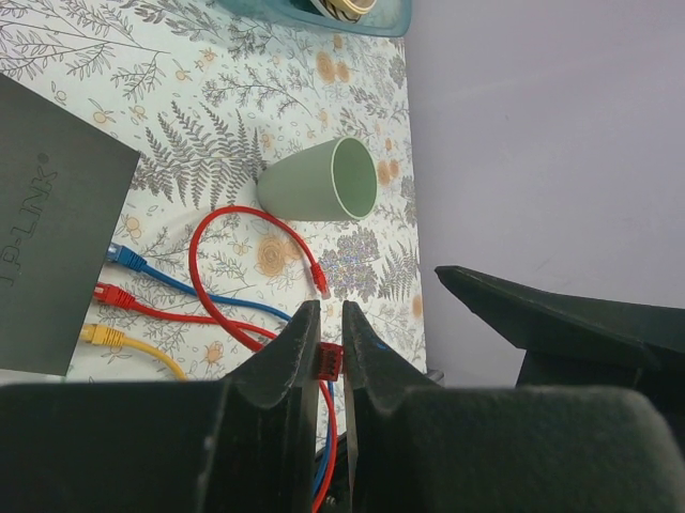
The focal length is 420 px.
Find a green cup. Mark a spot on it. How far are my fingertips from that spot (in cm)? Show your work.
Where the fingertips would meet: at (330, 311), depth ~ 14.9 cm
Green cup: at (324, 182), depth ~ 36.0 cm
Forward = object depth - fingertip depth = 36.0 - 14.9 = 21.1 cm
Right of the fingertips ~ -0.7 cm
Down from the fingertips ~ -8.5 cm
Total distance = sqrt(forward**2 + right**2 + down**2) = sqrt(21.1**2 + (-0.7)**2 + (-8.5)**2) = 22.8 cm
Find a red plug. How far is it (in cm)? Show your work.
Pixel: (329, 352)
Opposite edges: (330, 381), (331, 343)
Size in pixels = sqrt((331 - 330)**2 + (381 - 343)**2) = 38 px
True size ~ 1.4 cm
Distance from the camera = focal length * true size / size in pixels = 420 * 1.4 / 38 = 15.5 cm
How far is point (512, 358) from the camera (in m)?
0.72
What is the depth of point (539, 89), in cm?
65.7
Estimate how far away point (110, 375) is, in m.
0.30
